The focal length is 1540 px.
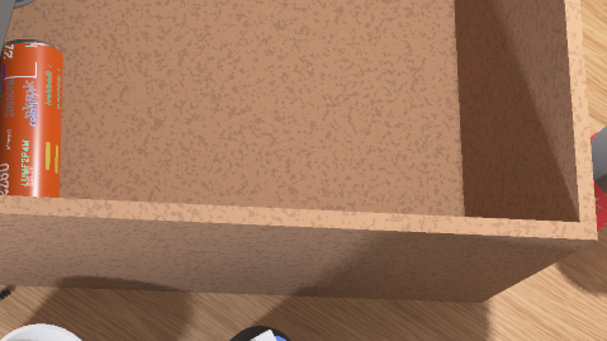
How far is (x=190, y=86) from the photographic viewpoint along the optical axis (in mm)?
1237

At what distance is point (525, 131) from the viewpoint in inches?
45.19

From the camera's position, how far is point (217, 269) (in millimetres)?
1116

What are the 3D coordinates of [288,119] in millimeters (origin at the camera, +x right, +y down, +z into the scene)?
(-12, -41, 1250)

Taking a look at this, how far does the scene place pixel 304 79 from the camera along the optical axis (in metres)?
1.263

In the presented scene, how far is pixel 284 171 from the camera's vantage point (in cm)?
123.7

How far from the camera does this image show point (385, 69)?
4.210 feet

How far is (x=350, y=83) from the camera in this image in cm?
127.2

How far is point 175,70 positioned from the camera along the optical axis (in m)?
1.237

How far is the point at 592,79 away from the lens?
1331mm
